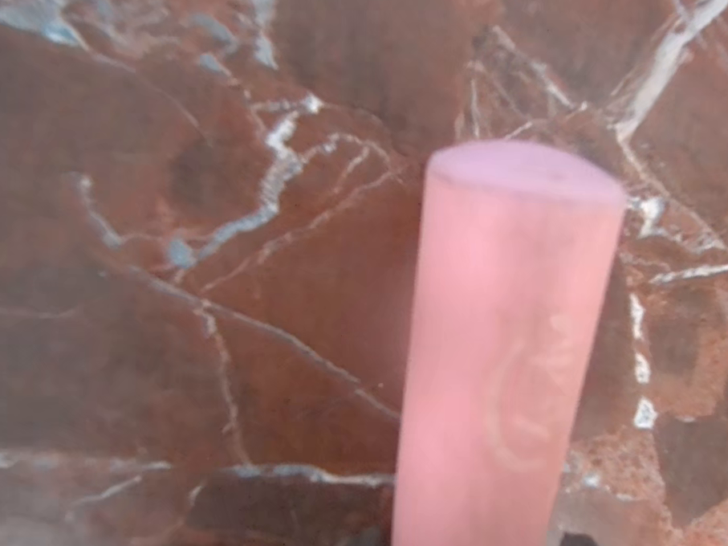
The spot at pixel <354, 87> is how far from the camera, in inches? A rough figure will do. 4 inches or so.
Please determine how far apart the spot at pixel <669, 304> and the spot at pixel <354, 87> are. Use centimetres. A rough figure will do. Roughly 8 centimetres.
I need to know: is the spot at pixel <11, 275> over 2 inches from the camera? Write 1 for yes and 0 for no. 1
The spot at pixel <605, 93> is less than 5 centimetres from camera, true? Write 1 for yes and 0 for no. 0
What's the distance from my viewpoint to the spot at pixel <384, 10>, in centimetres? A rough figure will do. 9 centimetres, roughly.
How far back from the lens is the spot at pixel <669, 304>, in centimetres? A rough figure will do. About 10 centimetres.
